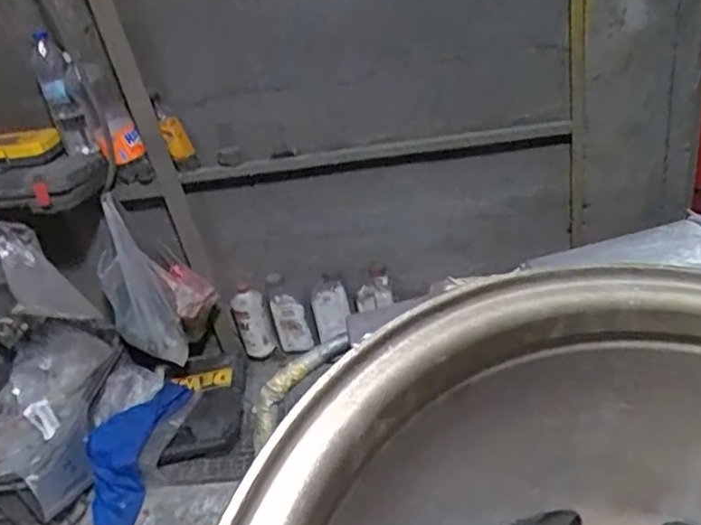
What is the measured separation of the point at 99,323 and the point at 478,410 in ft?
4.493

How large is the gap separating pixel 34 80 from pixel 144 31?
25.2 cm

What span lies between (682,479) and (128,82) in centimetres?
121.8

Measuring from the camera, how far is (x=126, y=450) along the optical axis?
1.370 m

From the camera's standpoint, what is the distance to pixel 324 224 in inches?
57.23

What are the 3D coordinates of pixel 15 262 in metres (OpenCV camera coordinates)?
(-0.682, -0.001, 1.303)

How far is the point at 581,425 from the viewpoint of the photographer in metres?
0.343

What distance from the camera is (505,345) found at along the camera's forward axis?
0.933 ft

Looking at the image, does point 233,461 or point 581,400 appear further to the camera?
point 233,461

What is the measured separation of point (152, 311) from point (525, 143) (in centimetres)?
90.5

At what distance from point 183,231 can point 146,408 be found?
1.355ft

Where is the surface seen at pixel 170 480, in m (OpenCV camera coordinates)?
(-0.379, 0.462, 1.341)

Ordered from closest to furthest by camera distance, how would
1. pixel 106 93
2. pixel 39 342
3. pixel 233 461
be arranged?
pixel 106 93
pixel 233 461
pixel 39 342

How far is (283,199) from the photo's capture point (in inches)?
56.62

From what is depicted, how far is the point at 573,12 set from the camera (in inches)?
48.81

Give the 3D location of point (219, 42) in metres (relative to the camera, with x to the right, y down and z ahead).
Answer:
(-0.265, -0.450, 1.261)

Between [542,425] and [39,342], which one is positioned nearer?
[542,425]

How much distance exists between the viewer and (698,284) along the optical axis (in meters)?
0.312

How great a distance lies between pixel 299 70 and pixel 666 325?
111.6cm

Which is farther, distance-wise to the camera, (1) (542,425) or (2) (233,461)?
(2) (233,461)

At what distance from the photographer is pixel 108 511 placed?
51.79 inches

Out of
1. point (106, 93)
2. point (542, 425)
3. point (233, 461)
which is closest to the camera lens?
point (542, 425)

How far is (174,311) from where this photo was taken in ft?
4.609
